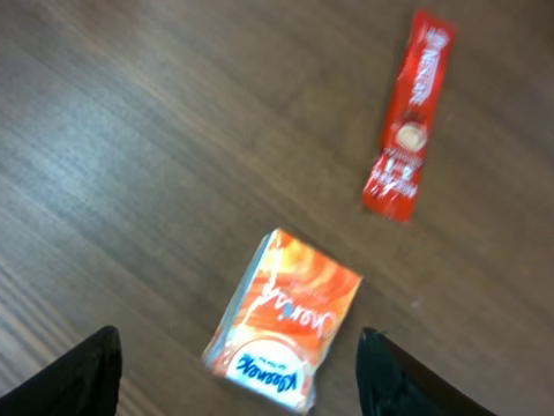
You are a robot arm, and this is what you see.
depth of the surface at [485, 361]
about 23 cm
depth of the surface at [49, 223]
about 19 cm
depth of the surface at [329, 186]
about 23 cm
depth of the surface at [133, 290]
about 19 cm
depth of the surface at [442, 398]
about 6 cm
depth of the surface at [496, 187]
about 26 cm
